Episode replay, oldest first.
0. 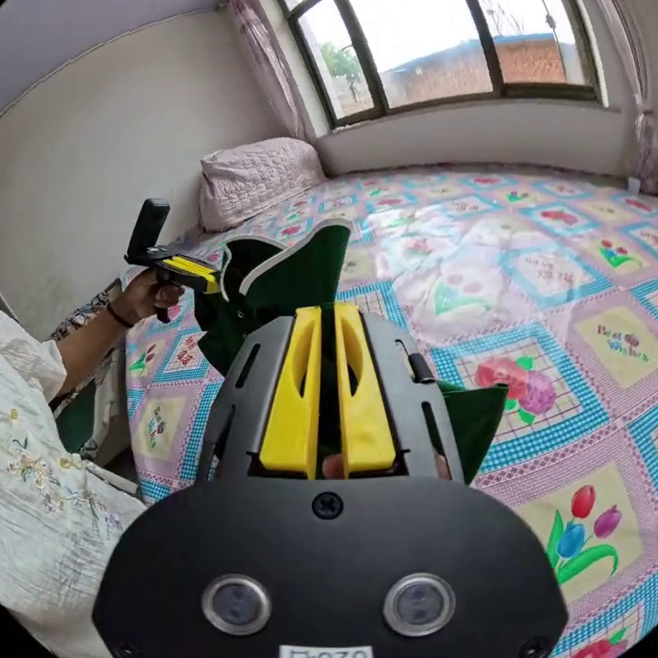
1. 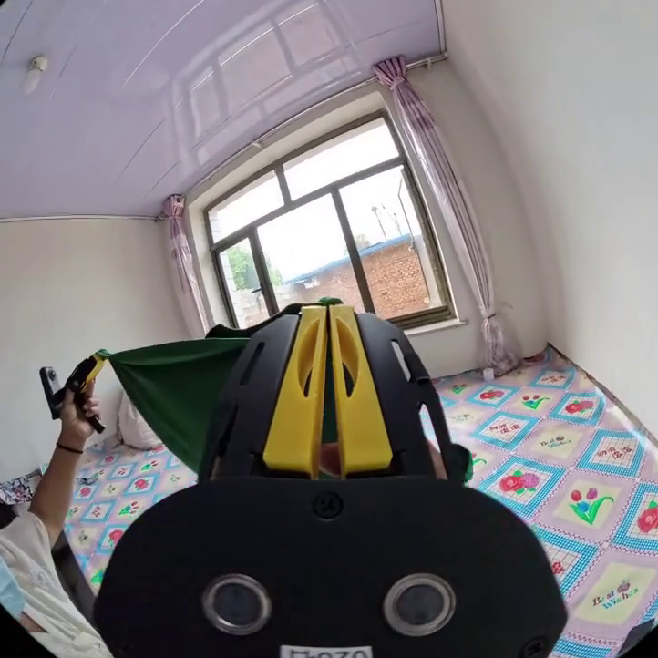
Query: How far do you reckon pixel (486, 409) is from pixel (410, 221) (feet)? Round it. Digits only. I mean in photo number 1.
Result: 5
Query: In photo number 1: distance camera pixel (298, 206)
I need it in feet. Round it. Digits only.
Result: 8
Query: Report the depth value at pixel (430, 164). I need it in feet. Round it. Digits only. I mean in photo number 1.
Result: 5
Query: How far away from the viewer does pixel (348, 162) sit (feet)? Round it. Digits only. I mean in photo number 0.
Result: 7
